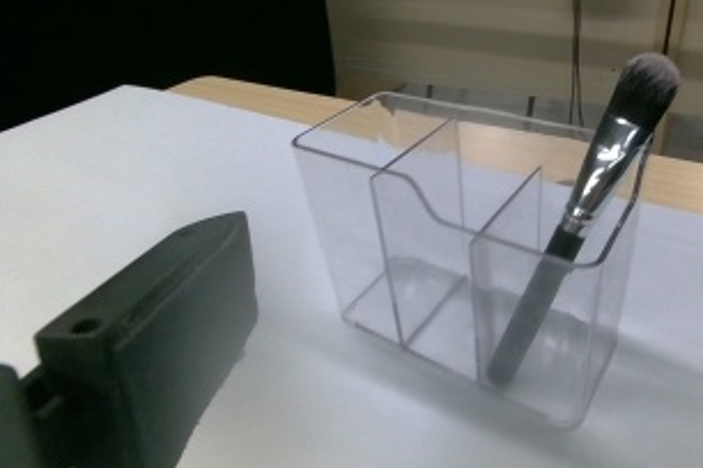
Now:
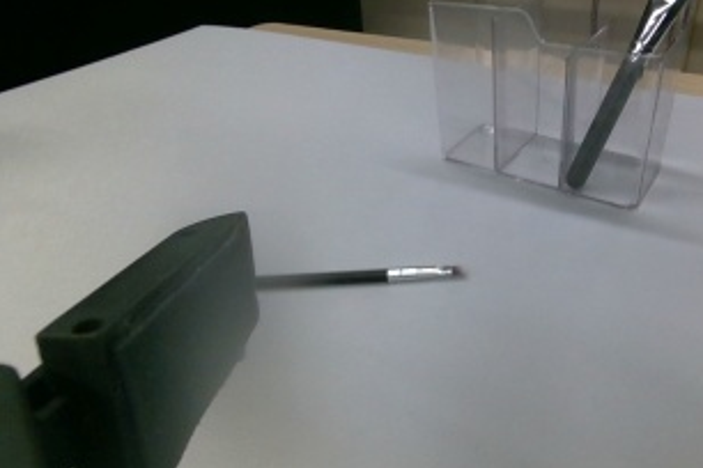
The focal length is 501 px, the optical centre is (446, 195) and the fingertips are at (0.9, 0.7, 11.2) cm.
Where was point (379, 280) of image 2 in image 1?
out of view
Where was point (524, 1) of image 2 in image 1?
[429, 137]
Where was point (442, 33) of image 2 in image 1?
[312, 185]
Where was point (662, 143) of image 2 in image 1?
[619, 307]
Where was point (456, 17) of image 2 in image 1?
[327, 170]
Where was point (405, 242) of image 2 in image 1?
out of view
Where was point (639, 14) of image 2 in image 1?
[577, 171]
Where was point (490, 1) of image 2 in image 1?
[386, 133]
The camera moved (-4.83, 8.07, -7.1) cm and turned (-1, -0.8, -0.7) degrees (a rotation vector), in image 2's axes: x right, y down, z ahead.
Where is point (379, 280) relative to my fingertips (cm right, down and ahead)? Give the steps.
Match in image 1: out of view, so can't triangulate
Depth by eye ~ 23.7 cm
Right of the camera = (x - centre x) * depth / focal length = (379 - 446) * 23.7 / 501 = -3.2 cm
Down from the camera = (y - centre y) * depth / focal length = (280 - 195) * 23.7 / 501 = 4.0 cm
Offset = (right, down, depth) - fingertips = (-3.2, 4.0, 23.7) - (0.9, 0.7, 11.2) = (-4.1, 3.3, 12.5) cm
Between the fingers? no
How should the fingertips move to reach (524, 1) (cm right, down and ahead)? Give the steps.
Match in image 1: (429, 137)
Lens distortion: small
Without the rotation = (429, 137) rotated by (1, 0.8, 0.7) degrees = (437, 128)
Shift in y = 128 - 1 = 127 px
Pixels from centre = 128 - 195 = -67 px
Depth = (focal length * move down - pixels from centre * move ahead) / shift = (501 * 8.07 - (-67) * (-7.1)) / 127 = (4043.07 - 475.7) / 127 = 3567.37 / 127 = 28.1 cm
Right of the camera ~ 4.4 cm
Down from the camera ~ -11.0 cm
Offset = (right, down, depth) - fingertips = (4.4, -11.0, 28.1) - (0.9, 0.7, 11.2) = (3.5, -11.7, 16.9) cm
Between the fingers? no
